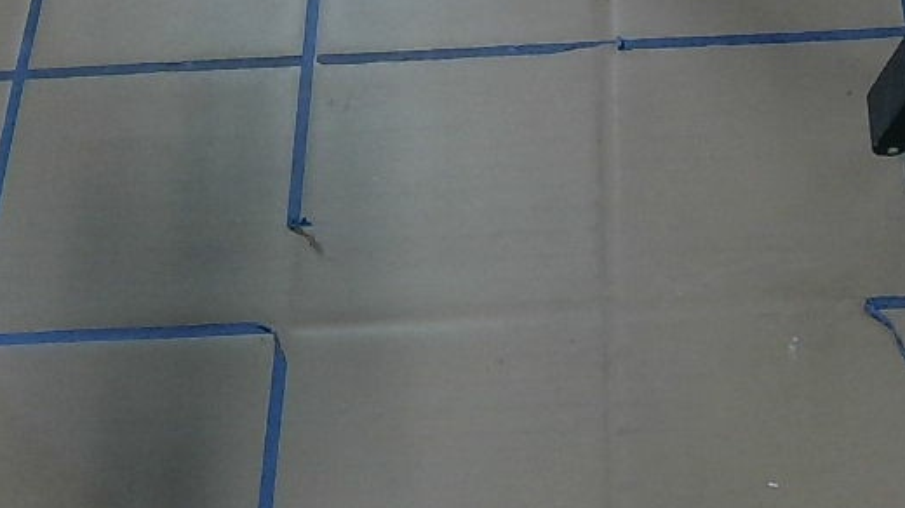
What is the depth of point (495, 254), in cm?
90.8
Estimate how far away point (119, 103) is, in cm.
98.7
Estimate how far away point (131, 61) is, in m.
1.002
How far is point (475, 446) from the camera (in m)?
0.851
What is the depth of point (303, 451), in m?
0.854
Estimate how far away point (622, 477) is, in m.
0.832
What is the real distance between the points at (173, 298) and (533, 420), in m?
0.291
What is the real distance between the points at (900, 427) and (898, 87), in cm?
40.9
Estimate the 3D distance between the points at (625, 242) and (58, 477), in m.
0.440
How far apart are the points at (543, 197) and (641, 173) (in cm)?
7.8
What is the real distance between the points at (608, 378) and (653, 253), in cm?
10.5
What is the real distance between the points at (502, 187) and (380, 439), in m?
0.219
